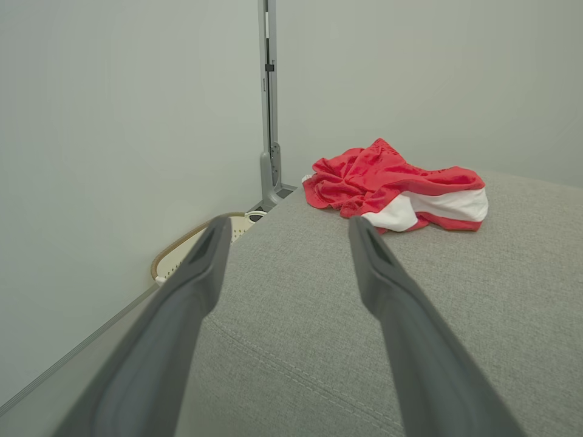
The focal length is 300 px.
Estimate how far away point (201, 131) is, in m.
0.692
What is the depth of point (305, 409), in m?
0.228
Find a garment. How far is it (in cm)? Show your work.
Location: (364, 182)
Edge pixels: (316, 162), (482, 220)
Apparent span = √((482 − 316)² + (220 − 162)²) = 176 px
Physical span ≈ 23.3 cm
Depth = focal length × physical span ÷ apparent span = 300 × 23.3 ÷ 176 = 39.7 cm
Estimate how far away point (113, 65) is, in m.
0.484
